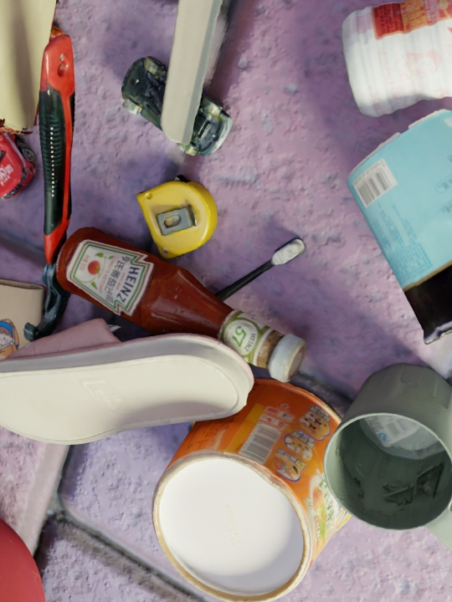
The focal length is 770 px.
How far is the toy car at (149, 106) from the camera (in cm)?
57.0
